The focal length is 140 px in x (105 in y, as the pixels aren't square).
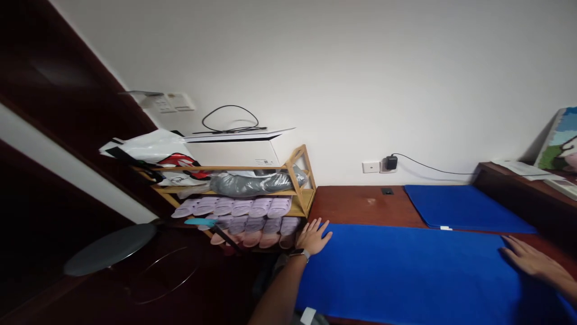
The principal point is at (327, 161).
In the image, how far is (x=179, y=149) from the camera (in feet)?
1.83

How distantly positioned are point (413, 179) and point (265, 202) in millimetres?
794

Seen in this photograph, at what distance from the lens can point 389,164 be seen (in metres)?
0.69

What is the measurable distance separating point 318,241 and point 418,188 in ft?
2.05

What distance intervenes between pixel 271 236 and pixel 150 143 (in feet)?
2.74

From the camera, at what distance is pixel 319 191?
83.1 cm

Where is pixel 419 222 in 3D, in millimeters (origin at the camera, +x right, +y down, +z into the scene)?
(368, 322, 579)

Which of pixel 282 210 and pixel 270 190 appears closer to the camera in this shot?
pixel 270 190

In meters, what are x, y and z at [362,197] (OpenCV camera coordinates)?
(0.182, 0.247, 0.747)

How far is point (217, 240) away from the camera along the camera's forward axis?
0.93 m

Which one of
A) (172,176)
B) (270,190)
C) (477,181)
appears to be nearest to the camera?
(270,190)

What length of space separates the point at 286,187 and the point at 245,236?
0.71m

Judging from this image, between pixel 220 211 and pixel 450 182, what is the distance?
4.004 ft

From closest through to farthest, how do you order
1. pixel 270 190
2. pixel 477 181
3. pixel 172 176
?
pixel 270 190, pixel 172 176, pixel 477 181

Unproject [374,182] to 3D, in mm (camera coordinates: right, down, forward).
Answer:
(270, 158, 820)

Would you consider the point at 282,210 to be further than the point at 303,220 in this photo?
No

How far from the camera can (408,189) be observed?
78.9 centimetres

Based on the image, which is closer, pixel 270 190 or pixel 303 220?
pixel 270 190

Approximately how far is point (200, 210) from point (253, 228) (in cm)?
30.5

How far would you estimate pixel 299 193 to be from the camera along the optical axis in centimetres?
58.1

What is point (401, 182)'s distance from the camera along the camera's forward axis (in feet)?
2.64

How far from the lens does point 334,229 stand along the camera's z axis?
0.57 metres

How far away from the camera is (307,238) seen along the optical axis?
0.52m
